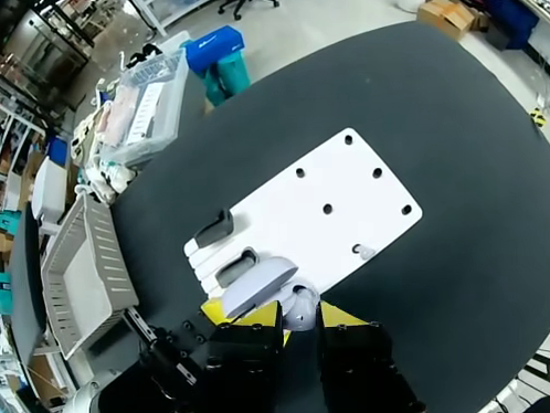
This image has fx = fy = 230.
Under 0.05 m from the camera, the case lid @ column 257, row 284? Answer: no
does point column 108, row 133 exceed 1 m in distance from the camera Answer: no
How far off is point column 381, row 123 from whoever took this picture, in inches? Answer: 12.0 in
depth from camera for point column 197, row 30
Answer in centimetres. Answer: 182.0 cm
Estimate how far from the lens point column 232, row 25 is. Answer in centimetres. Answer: 166.7 cm
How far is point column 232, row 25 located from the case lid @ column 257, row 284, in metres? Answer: 2.358 m
